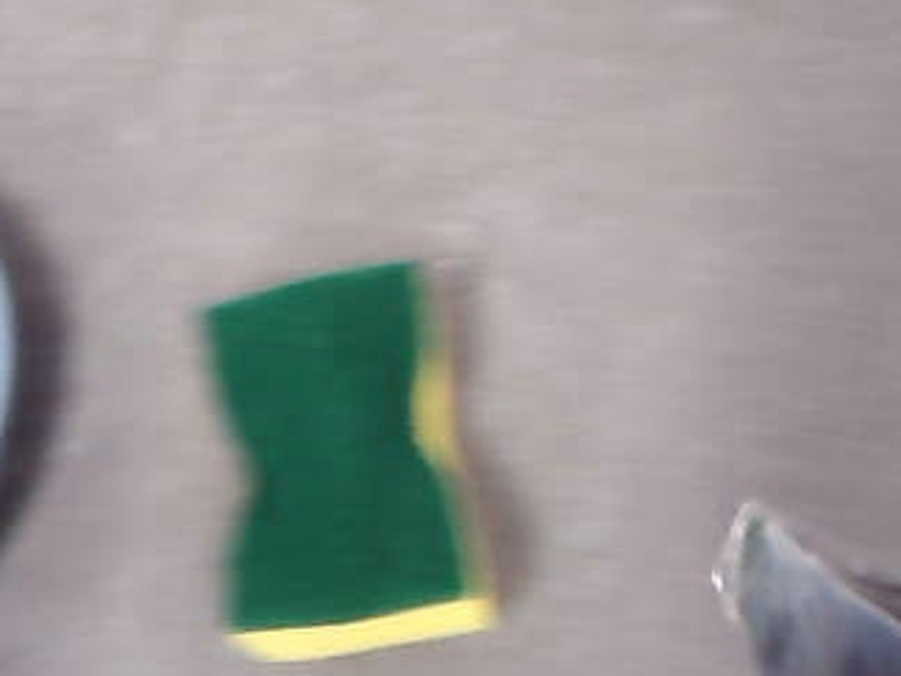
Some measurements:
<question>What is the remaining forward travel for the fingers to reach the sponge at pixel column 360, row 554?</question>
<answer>Approx. 6.5 in.</answer>
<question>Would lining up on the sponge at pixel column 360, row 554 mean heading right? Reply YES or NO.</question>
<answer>YES</answer>
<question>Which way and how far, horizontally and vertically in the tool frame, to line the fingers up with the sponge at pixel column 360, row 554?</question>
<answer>Right by 0.5 in and down by 4.3 in.</answer>
